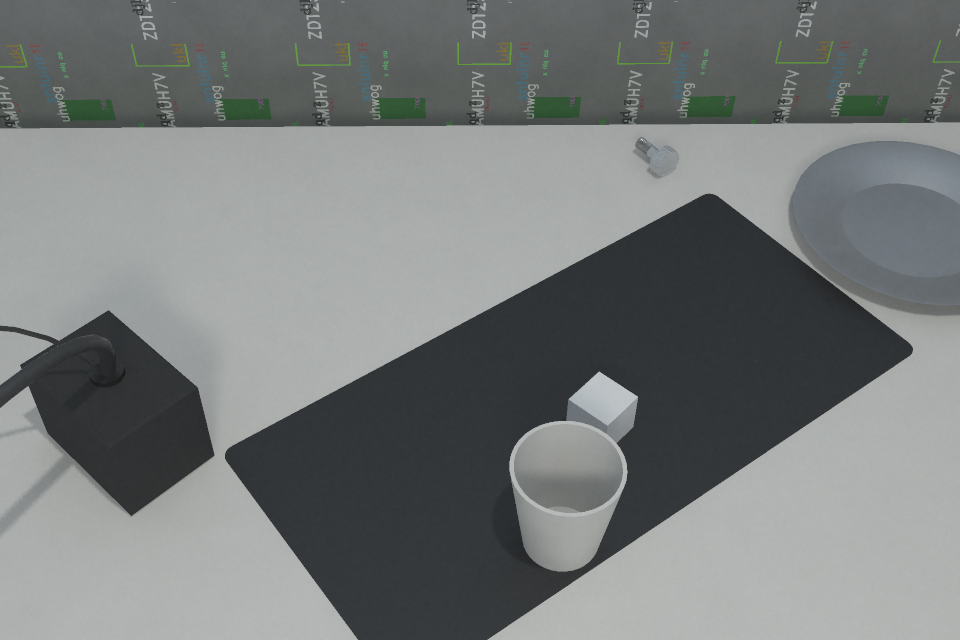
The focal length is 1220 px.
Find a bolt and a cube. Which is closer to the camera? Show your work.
Bolt: pixel (659, 157), depth ≈ 118.1 cm
Cube: pixel (604, 406), depth ≈ 94.9 cm
Compare the depths: 94.9 < 118.1
Closer to the camera: cube
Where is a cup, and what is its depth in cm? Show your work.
Location: (565, 484)
Endpoints: (559, 421), (585, 563)
Size in pixels = √((585 - 559)² + (563 - 421)²) = 144 px
Physical size ≈ 10.5 cm
Distance from the camera = focal length · physical size / size in pixels = 1220 · 10.5 / 144 = 89.0 cm
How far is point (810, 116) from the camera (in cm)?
136.6
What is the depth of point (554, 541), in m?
0.853
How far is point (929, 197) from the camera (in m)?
1.174
